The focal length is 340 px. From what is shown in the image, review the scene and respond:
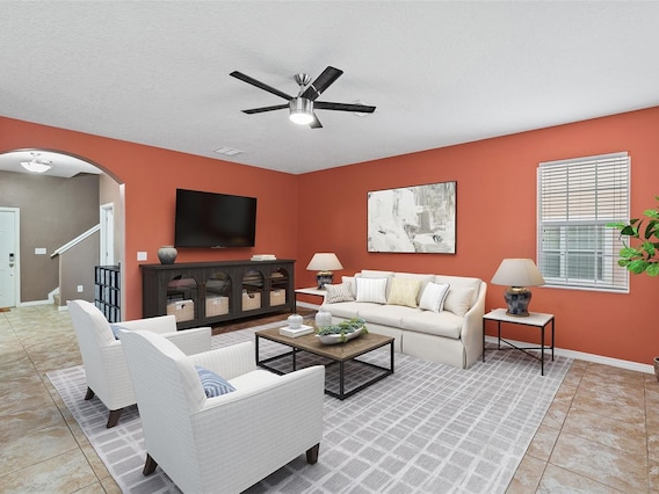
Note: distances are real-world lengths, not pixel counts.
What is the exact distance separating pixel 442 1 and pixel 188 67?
1939 millimetres

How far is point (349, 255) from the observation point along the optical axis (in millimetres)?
6127

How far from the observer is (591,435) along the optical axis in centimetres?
230

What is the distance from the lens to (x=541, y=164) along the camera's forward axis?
4.00 meters

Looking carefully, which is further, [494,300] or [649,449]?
[494,300]

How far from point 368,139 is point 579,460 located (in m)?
3.89

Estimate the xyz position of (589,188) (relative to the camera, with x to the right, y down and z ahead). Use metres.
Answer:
(2.87, -0.64, 3.69)

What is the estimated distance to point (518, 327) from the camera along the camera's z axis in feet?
13.8

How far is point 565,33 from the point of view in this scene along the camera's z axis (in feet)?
7.20

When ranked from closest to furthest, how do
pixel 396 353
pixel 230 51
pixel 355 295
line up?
pixel 230 51 < pixel 396 353 < pixel 355 295

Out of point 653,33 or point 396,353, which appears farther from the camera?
point 396,353

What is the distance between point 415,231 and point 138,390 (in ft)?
13.6

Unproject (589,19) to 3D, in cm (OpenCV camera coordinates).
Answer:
(159, -139, 205)

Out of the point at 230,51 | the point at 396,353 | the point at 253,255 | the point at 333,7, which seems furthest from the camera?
the point at 253,255

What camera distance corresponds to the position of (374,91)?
3.11m

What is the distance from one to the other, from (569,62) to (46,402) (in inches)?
193

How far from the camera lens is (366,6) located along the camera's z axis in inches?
78.2

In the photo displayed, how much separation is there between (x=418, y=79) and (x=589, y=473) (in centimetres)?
296

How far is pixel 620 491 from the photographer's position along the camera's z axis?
1.79 m

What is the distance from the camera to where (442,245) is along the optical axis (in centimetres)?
487

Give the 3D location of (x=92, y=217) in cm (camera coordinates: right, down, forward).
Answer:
(-518, -65, 774)

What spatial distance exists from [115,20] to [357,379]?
130 inches
